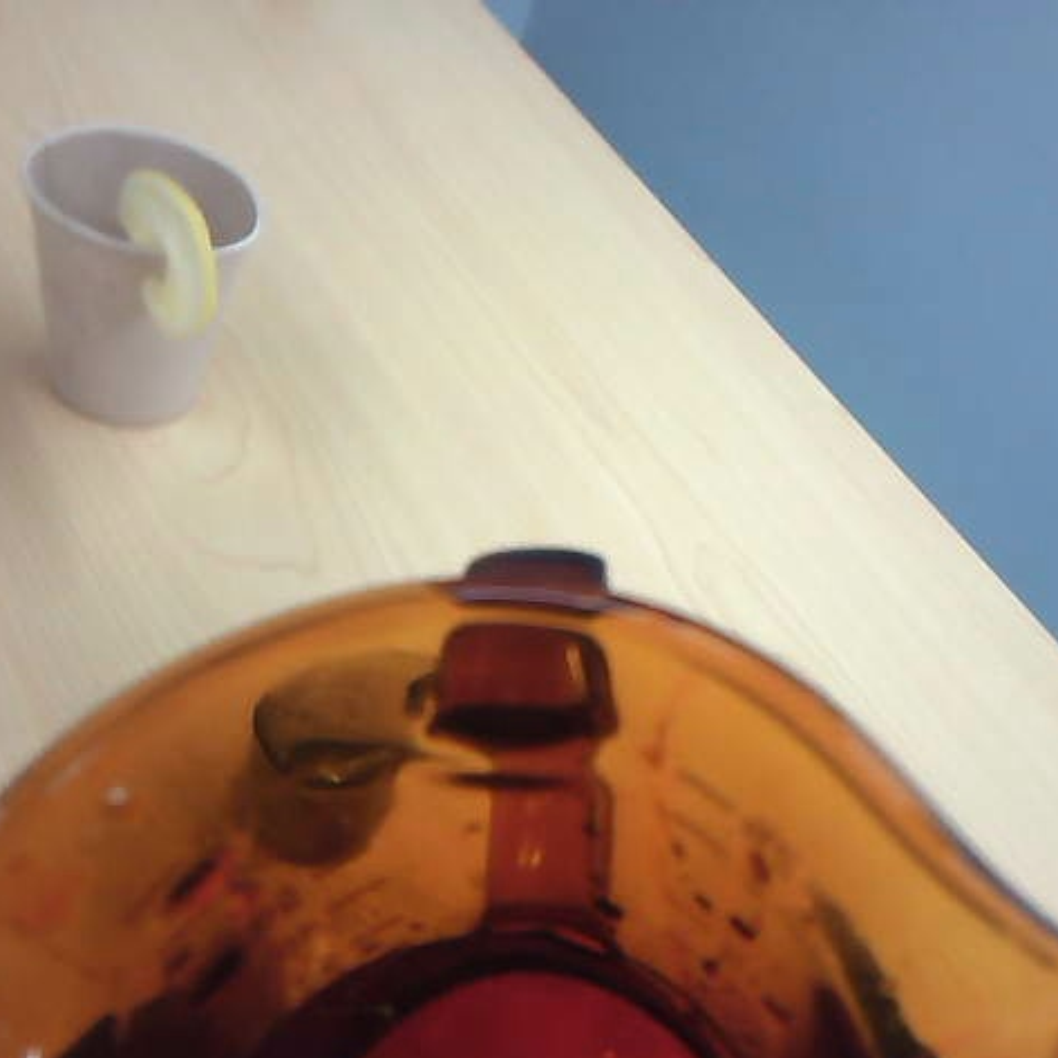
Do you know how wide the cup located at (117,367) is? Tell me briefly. Something like 6.8 cm.
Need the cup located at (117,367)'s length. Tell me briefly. About 10.8 cm.
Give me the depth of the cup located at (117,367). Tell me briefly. The camera is 37.5 cm from the cup located at (117,367).
